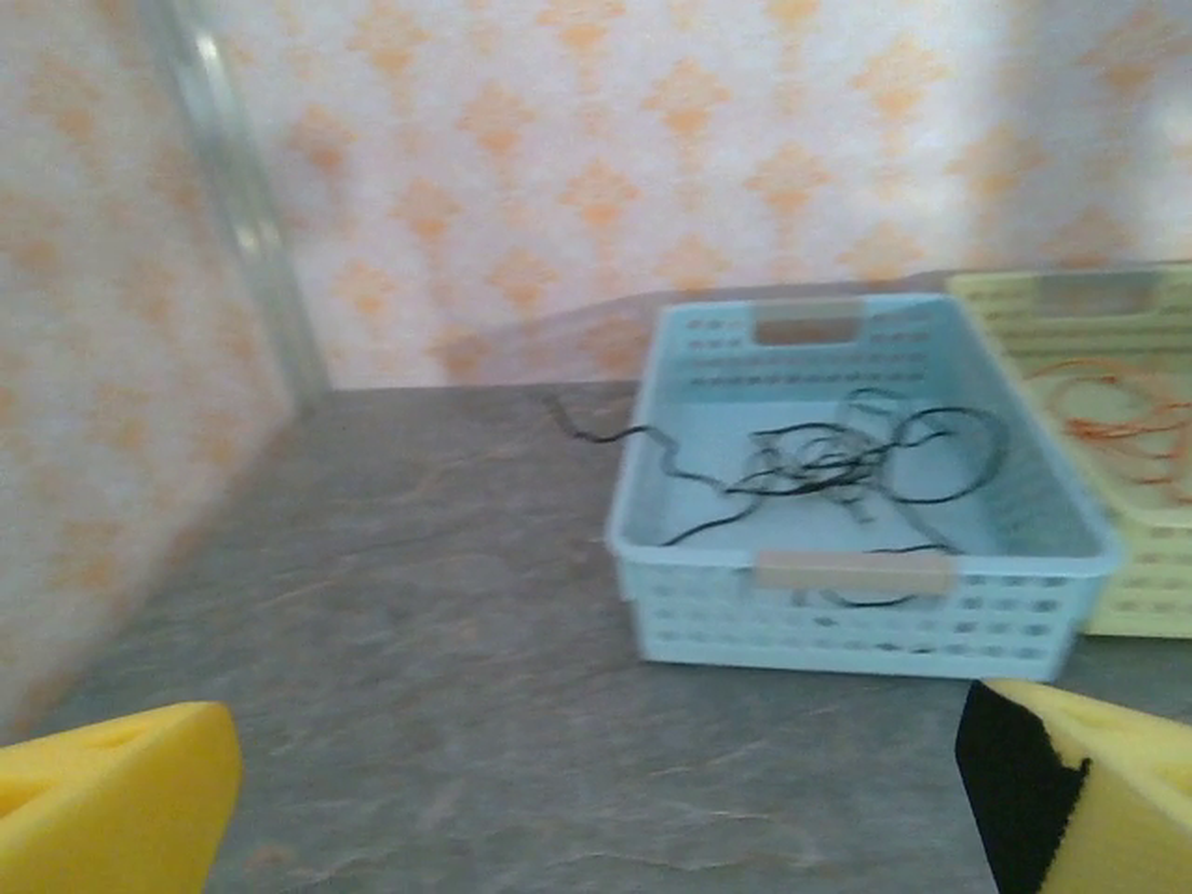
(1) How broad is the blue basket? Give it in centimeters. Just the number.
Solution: 21.4
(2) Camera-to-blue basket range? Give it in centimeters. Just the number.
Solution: 32.3
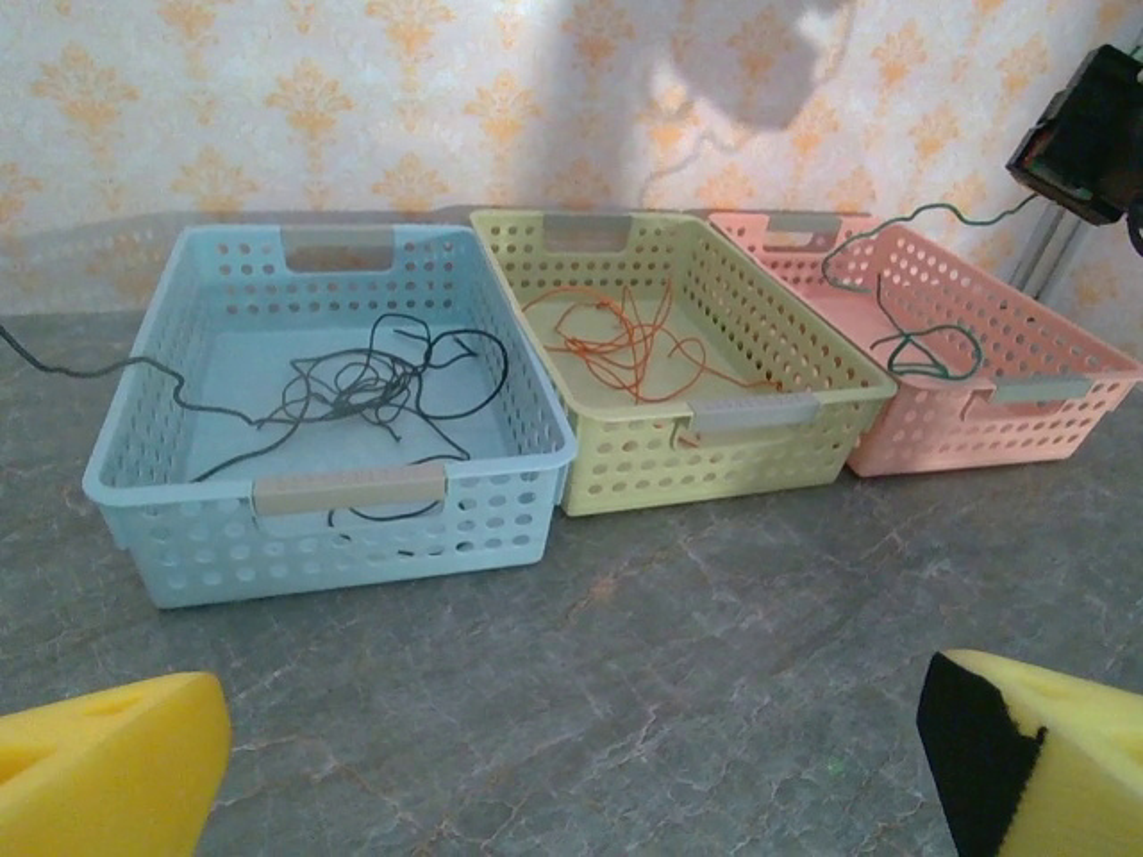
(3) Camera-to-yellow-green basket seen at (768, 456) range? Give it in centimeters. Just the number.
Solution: 42.2
